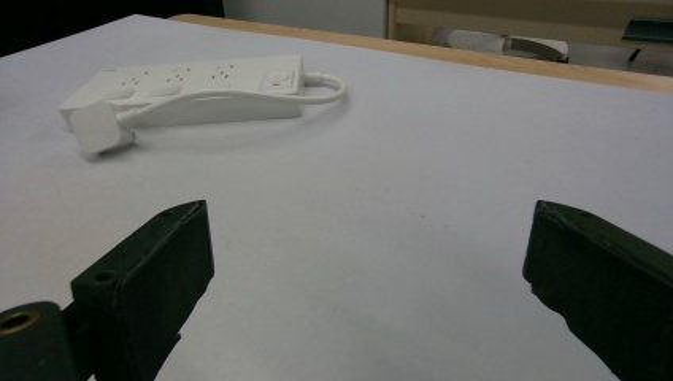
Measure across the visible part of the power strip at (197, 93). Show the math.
Real size ≈ 21.6 cm
Edges: (66, 120), (313, 71)
Size in the image = √((313 − 66)² + (120 − 71)²) = 252 px
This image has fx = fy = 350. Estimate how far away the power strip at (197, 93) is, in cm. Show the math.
Depth = focal length × real size / size in the image = 350 × 21.6 / 252 = 30.0 cm
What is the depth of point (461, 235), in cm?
19.6
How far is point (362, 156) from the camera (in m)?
0.259
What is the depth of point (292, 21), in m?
1.606
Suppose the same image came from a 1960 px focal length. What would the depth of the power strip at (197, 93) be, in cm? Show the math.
Depth = focal length × real size / size in the image = 1960 × 21.6 / 252 = 168.0 cm
